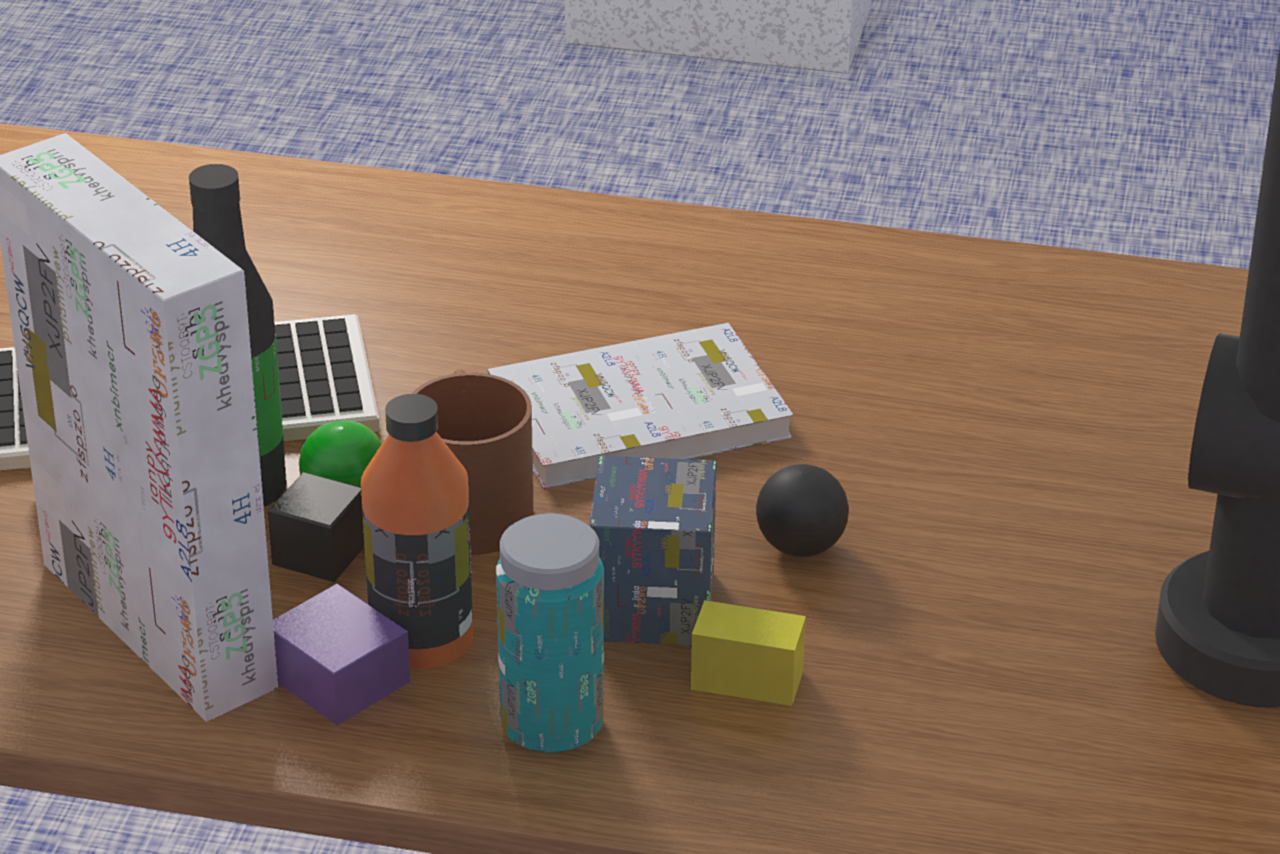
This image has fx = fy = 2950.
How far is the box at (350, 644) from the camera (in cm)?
175.6
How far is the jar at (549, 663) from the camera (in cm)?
174.8
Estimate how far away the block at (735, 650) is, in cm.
173.8
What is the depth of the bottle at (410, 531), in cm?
171.4
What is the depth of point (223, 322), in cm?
158.8
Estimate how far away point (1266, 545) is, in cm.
169.9
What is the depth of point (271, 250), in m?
2.155
